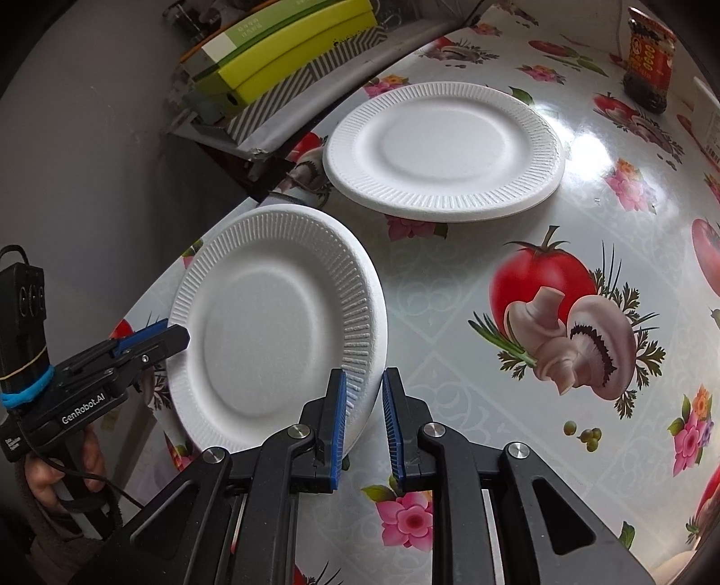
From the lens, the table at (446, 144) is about 169mm away.
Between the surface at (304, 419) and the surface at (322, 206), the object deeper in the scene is the surface at (322, 206).
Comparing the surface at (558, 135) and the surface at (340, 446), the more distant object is the surface at (558, 135).
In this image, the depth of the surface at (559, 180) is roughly 123mm.
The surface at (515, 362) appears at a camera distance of 120mm.
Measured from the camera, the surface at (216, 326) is 179mm away.
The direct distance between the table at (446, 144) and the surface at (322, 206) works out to 104mm.
